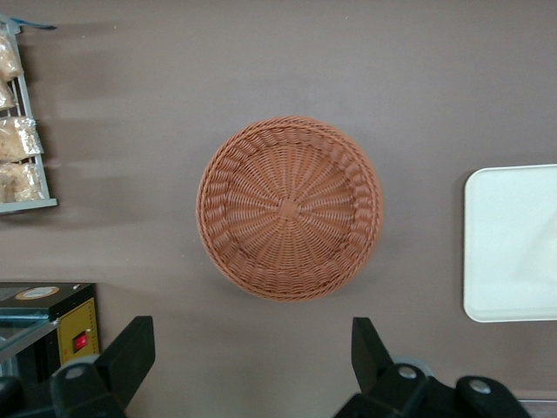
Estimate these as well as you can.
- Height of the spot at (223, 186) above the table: 2.6 cm
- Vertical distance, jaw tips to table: 42.8 cm
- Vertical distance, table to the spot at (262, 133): 4.3 cm
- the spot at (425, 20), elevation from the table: 0.0 cm
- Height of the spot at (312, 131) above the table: 5.3 cm
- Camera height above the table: 58.3 cm
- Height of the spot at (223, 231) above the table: 2.3 cm
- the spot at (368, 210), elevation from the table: 4.5 cm
